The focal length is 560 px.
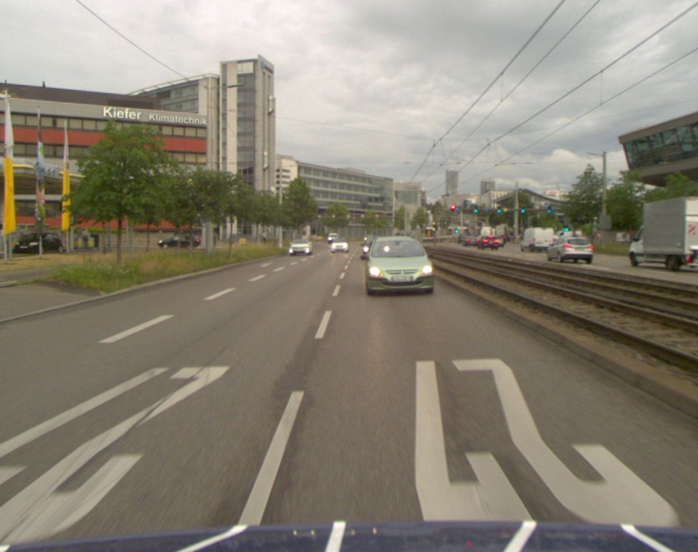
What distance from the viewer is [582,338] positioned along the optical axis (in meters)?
8.83

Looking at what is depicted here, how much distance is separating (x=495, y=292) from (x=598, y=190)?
6059 cm

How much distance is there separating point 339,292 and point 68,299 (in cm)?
762

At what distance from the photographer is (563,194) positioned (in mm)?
72392

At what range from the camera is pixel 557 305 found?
13.3m

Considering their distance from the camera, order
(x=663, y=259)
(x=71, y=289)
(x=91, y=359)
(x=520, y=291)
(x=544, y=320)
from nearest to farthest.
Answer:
(x=91, y=359)
(x=544, y=320)
(x=520, y=291)
(x=71, y=289)
(x=663, y=259)

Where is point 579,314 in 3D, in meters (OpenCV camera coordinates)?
(4.78, 0.78, 11.86)

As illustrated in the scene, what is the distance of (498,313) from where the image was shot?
10.8 metres

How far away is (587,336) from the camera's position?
8.80 m

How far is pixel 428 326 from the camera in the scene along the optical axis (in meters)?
10.3

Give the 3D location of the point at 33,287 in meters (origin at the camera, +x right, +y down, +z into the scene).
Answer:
(-9.98, 0.33, 17.64)

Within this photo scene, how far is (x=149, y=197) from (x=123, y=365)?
1343cm

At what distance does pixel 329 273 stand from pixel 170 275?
6.69m

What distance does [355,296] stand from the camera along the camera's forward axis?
15.2m

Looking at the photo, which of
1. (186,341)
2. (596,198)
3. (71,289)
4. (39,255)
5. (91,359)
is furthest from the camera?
(596,198)

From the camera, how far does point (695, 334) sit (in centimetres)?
870

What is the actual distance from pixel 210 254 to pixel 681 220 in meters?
23.9

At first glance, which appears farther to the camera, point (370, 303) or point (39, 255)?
point (39, 255)

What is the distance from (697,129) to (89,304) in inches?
2850

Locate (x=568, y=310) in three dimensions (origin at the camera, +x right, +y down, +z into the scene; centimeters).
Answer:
(472, 72, 1231)

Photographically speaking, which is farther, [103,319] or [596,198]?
[596,198]

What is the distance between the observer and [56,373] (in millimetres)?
7422
